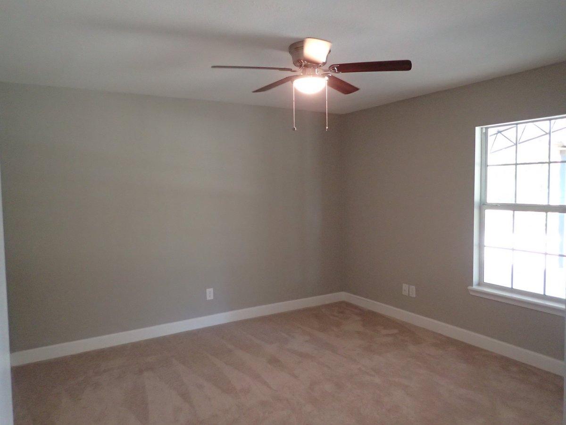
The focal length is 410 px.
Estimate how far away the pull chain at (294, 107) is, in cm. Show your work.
Opposite edges: (294, 85), (294, 131)
Real size: about 30.4 cm
Size in pixels = 131 - 85 = 46 px
Depth = focal length * real size / size in pixels = 410 * 30.4 / 46 = 271.0 cm
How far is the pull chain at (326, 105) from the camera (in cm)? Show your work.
Opposite edges: (326, 79), (326, 131)
Real size: about 34.5 cm
Size in pixels = 131 - 79 = 52 px
Depth = focal length * real size / size in pixels = 410 * 34.5 / 52 = 272.0 cm
